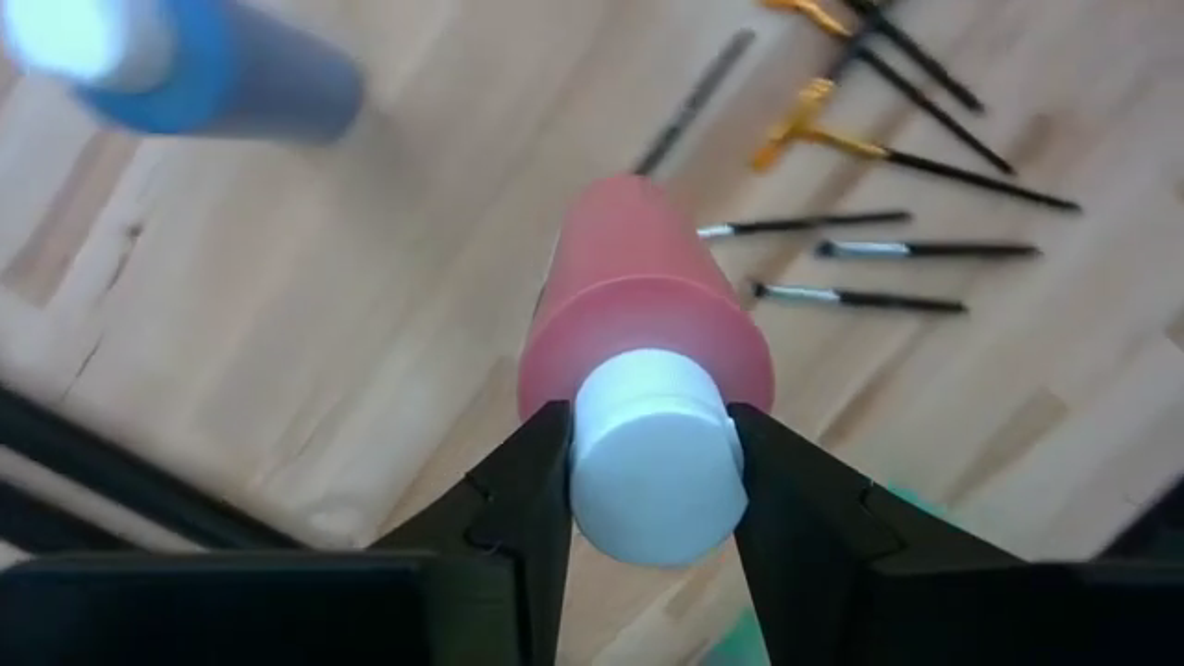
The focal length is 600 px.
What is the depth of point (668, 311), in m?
0.105
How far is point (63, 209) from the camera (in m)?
0.301
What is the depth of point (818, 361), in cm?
35.8
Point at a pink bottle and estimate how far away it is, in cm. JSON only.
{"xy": [648, 348], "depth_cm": 10.6}
